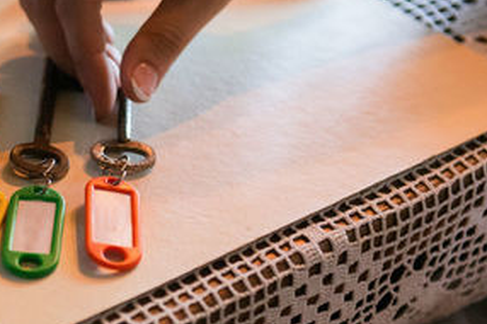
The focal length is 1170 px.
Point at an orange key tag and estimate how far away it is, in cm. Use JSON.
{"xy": [113, 224], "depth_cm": 50.9}
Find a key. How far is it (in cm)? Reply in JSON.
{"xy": [41, 145], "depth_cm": 55.1}
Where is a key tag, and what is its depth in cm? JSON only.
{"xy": [33, 231], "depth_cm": 50.7}
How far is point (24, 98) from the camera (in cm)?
59.2
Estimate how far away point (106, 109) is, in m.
0.572
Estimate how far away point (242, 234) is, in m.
0.512
